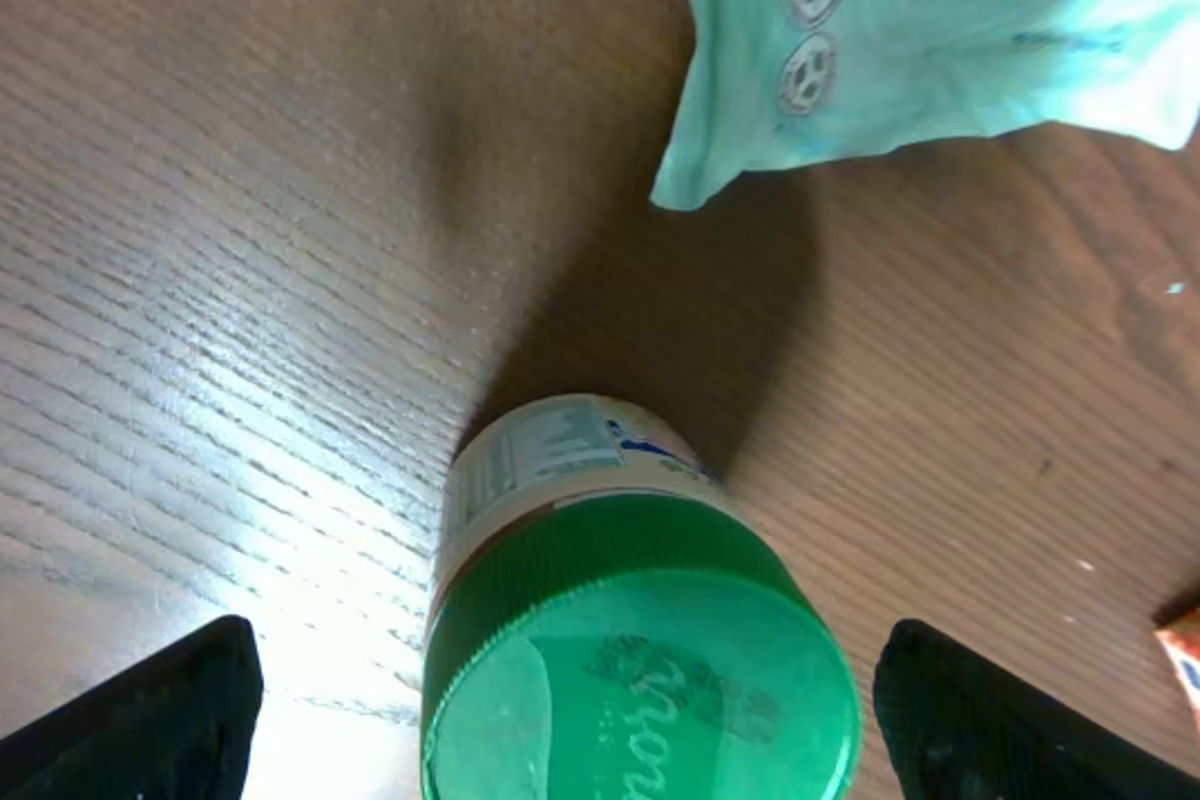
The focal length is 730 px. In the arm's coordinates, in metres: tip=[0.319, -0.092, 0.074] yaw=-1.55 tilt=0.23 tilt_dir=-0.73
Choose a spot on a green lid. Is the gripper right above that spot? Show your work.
Green lid: pixel (640, 678)
Where the gripper would land: (554, 653)
Offset right in the picture ≈ 0.012 m
Offset up in the picture ≈ -0.005 m
Picture right, in the arm's axes = (cos(yaw), sin(yaw)) = (cos(-1.55), sin(-1.55)) = (0.021, -1.000)
Picture up, in the arm's axes = (-sin(yaw), cos(yaw)) = (1.000, 0.021)
Move = offset right × picture right + offset up × picture up = 0.012 × (0.021, -1.000) + (-0.005) × (1.000, 0.021) = (-0.005, -0.012) m
New position = tip + move = (0.319, -0.092) + (-0.005, -0.012) = (0.314, -0.104) m
Distance to move = √((-0.005)² + (-0.012)²) = 0.013 m
Lined up (within 0.02 m)? 0.013 < 0.02, so yes
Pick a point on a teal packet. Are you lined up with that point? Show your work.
Teal packet: pixel (830, 79)
Where the gripper would land: (554, 653)
Offset right in the picture ≈ 0.059 m
Offset up in the picture ≈ 0.079 m
Picture right, in the arm's axes = (cos(yaw), sin(yaw)) = (cos(-1.55), sin(-1.55)) = (0.021, -1.000)
Picture up, in the arm's axes = (-sin(yaw), cos(yaw)) = (1.000, 0.021)
Move = offset right × picture right + offset up × picture up = 0.059 × (0.021, -1.000) + 0.079 × (1.000, 0.021) = (0.080, -0.057) m
New position = tip + move = (0.319, -0.092) + (0.080, -0.057) = (0.399, -0.149) m
Distance to move = √(0.080² + (-0.057)²) = 0.098 m
Lined up (within 0.02 m)? 0.098 ≥ 0.02, so no
